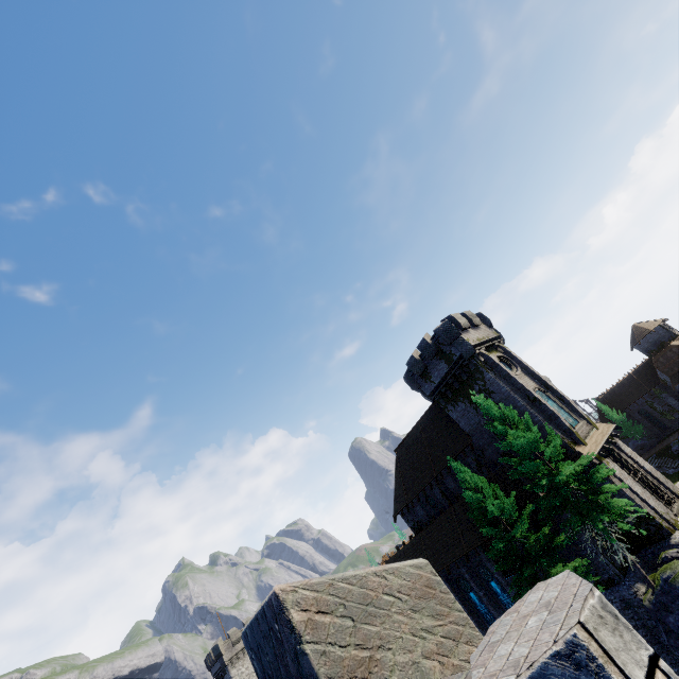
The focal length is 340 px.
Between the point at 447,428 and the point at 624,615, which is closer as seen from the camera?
the point at 624,615

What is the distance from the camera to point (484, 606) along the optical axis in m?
28.7

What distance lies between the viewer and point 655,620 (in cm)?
1803

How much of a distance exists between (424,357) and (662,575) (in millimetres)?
19739

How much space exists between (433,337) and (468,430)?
28.9 ft

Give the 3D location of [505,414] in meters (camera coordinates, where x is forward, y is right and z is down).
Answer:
(22.47, 10.99, 4.95)

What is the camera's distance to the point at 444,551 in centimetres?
3098

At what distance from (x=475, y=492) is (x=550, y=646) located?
86.4 ft

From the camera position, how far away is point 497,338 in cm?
3206

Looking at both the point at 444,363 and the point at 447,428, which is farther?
the point at 447,428

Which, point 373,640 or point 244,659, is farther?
point 244,659

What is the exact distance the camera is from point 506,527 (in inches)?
893

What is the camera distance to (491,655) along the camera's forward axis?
4.61 feet

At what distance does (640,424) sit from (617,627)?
69828 millimetres

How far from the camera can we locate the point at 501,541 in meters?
21.6

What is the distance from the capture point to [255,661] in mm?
2916

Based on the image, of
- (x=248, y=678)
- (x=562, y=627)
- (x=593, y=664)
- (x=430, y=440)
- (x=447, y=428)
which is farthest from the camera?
(x=248, y=678)

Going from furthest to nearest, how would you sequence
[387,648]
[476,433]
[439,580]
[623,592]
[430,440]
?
1. [430,440]
2. [476,433]
3. [623,592]
4. [439,580]
5. [387,648]

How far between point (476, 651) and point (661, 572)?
2495 centimetres

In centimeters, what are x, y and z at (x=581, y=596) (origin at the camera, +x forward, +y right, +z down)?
(127, 91, 96)

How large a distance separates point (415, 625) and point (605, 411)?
6911 centimetres

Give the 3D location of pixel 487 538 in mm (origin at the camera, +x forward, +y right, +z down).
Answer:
(26656, 11620, 15619)

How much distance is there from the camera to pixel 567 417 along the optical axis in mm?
27000
